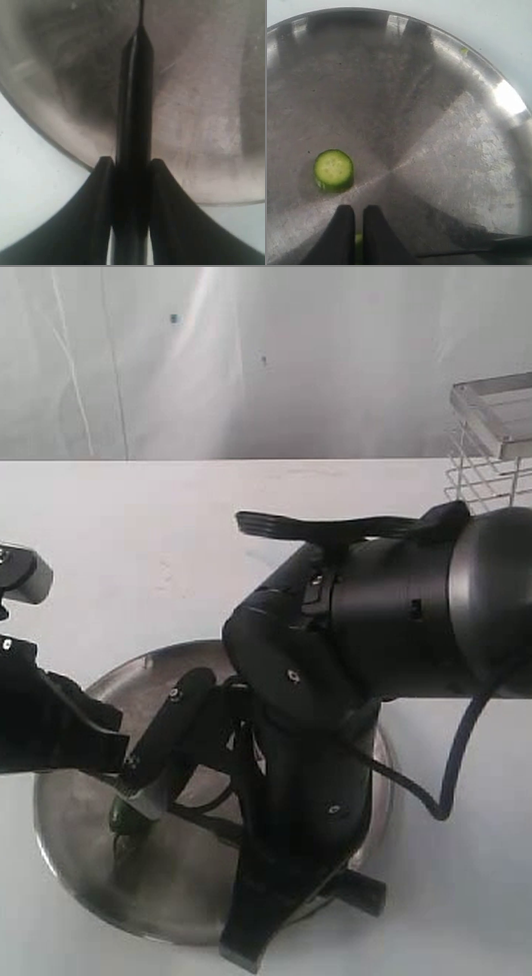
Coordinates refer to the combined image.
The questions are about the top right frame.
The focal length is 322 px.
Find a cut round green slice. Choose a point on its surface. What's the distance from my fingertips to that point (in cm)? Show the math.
Where the fingertips would meet: pixel (359, 229), depth ≈ 12.0 cm
Cut round green slice: pixel (334, 171), depth ≈ 20.3 cm
Ahead = object depth − fingertip depth = 20.3 − 12.0 = 8.3 cm
Right of the fingertips ≈ -1.5 cm
Down from the fingertips ≈ -1.4 cm
Straight-line distance = √(ahead² + right² + down²) = √(8.3² + (-1.5)² + (-1.4)²) = 8.5 cm
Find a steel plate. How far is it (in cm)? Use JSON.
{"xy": [442, 131], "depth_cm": 25.2}
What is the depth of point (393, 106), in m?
0.250
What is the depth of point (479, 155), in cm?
25.2
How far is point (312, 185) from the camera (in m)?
0.207
